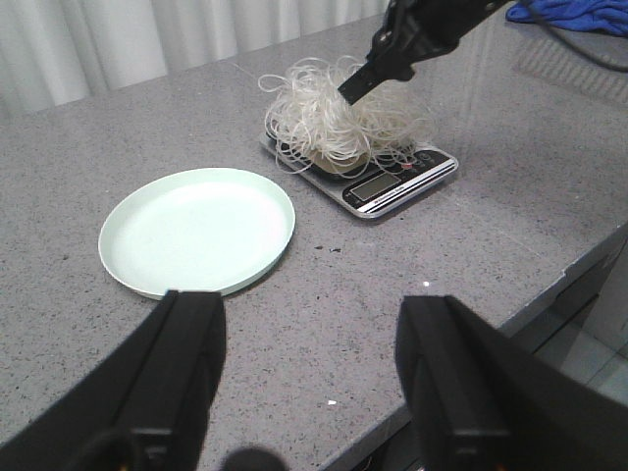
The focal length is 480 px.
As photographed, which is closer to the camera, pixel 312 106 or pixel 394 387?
pixel 394 387

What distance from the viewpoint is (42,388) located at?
1.167 ft

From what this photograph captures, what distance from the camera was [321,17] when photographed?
3.063 ft

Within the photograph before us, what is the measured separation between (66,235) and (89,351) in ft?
0.510

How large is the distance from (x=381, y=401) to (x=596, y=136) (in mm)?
462

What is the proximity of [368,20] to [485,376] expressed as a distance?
98.4 cm

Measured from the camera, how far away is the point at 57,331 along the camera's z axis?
15.56 inches

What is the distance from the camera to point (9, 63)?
68.1 centimetres

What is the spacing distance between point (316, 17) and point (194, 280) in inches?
26.47

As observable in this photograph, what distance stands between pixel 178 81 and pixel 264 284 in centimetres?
46.8

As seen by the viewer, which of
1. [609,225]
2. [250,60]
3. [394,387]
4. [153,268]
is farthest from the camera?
[250,60]

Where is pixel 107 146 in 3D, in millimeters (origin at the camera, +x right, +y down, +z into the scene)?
(-265, -85, 618)

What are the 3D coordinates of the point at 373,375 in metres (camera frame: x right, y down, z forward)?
(0.043, 0.119, 0.355)

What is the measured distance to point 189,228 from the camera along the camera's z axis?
0.482 meters

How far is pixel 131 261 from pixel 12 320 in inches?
4.07

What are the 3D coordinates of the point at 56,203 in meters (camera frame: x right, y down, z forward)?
(-0.281, -0.011, 0.527)

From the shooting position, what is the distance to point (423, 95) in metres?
0.705

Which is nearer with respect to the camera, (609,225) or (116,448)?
(116,448)

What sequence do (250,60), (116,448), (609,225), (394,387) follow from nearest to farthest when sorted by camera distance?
(116,448), (394,387), (609,225), (250,60)

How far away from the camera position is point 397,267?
438 millimetres

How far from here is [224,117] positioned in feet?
2.204

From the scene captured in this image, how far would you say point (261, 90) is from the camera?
28.95 inches

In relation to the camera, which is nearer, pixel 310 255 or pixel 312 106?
pixel 310 255
